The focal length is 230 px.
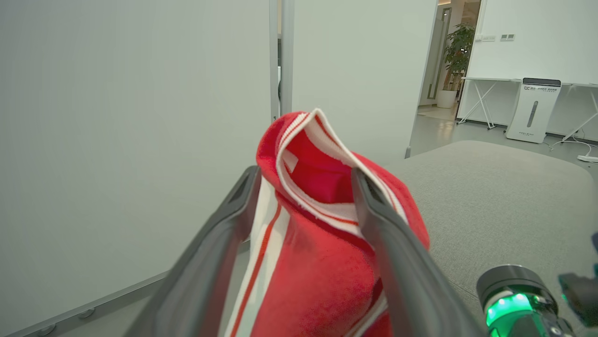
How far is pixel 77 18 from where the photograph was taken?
39.8 centimetres

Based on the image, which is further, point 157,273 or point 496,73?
point 496,73

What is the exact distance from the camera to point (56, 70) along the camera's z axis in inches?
15.78

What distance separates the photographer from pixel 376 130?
1.113m

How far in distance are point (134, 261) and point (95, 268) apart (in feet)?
0.270

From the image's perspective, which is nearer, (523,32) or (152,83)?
(152,83)

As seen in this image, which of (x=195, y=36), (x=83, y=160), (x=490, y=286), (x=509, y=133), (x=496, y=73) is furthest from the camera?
(x=496, y=73)

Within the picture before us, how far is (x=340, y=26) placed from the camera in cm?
78.8

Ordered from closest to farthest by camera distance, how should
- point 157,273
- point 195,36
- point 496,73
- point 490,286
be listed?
point 490,286
point 195,36
point 157,273
point 496,73

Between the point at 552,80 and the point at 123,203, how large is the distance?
11.147 feet

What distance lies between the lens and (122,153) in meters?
0.507

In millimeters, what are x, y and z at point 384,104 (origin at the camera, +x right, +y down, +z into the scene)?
(411, -277, 1092)

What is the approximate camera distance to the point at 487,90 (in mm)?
2930

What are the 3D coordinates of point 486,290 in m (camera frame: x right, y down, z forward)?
(0.144, 0.099, 0.168)

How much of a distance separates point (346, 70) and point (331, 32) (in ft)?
0.508

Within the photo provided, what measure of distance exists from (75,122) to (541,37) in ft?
12.627

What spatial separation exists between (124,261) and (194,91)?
470 millimetres

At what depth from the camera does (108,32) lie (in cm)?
43.4

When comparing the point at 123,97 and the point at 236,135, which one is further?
the point at 236,135

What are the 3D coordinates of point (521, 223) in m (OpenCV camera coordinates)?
(0.442, 0.123, 0.434)

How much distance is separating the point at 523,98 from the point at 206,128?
10.196 feet

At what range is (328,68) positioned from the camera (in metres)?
0.816

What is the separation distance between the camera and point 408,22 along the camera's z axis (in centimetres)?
101.6
